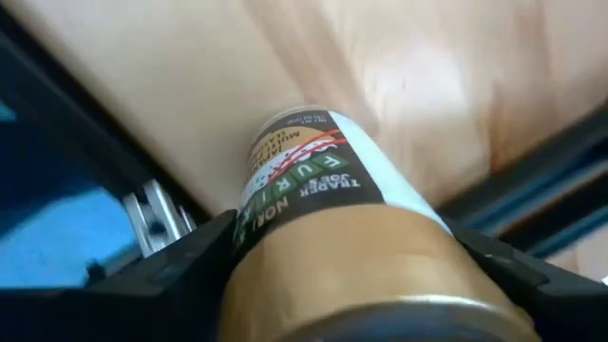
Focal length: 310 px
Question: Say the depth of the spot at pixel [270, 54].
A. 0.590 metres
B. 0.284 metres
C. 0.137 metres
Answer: C.

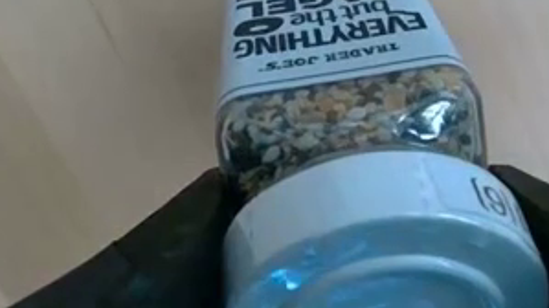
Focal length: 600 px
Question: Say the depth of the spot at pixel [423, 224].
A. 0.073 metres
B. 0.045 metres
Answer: A.

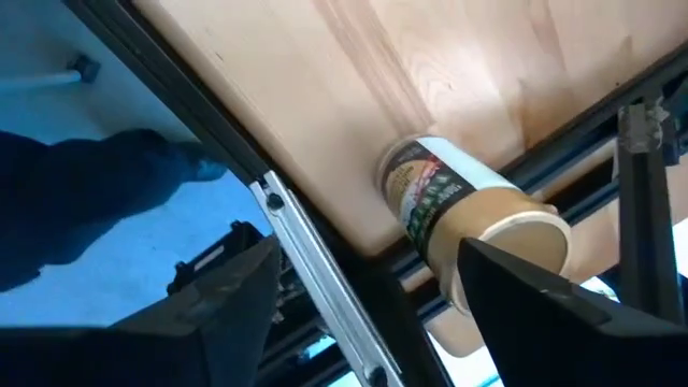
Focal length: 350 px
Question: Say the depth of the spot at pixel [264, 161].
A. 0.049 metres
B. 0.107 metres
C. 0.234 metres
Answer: C.

